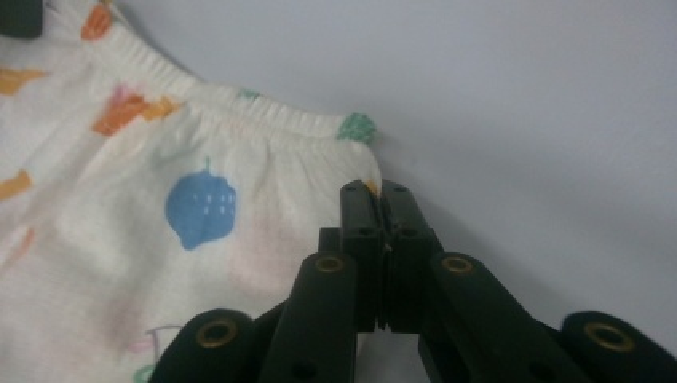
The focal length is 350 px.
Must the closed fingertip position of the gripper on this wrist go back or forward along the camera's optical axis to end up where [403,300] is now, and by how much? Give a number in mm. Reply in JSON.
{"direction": "back", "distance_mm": 34}

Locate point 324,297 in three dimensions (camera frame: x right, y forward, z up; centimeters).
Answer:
(-0.2, 6.4, -2.0)

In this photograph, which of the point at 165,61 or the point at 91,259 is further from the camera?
the point at 165,61

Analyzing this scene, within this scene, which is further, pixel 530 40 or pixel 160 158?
pixel 530 40

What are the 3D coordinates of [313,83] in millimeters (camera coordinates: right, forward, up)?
(-10, 148, 46)

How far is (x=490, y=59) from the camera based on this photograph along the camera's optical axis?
14.3cm

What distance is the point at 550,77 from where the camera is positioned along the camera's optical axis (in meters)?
0.136

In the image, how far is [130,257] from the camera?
0.102 meters

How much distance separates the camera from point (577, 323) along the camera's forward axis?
6.2 cm

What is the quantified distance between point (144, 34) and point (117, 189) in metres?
0.104

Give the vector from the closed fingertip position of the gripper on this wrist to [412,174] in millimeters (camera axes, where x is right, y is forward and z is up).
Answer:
(18, 13, 12)

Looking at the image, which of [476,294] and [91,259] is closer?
[476,294]

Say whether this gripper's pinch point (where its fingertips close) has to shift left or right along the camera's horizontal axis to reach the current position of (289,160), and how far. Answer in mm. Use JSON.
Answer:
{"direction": "left", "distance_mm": 25}

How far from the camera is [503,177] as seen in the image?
0.399ft

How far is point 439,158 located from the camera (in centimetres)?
12.7

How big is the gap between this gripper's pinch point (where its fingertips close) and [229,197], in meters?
0.044

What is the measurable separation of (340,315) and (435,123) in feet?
0.310

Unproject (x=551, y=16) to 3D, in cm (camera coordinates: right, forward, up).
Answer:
(9.2, 14.9, 7.5)

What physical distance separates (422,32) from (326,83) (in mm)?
50

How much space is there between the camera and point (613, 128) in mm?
124

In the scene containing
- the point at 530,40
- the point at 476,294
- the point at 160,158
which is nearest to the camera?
the point at 476,294

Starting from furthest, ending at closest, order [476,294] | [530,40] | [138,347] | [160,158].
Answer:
[530,40] → [160,158] → [138,347] → [476,294]

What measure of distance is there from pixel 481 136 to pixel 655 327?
3.00 inches

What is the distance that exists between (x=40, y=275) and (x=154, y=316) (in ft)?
0.121

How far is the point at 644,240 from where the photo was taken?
0.108m

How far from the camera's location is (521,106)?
13.3cm
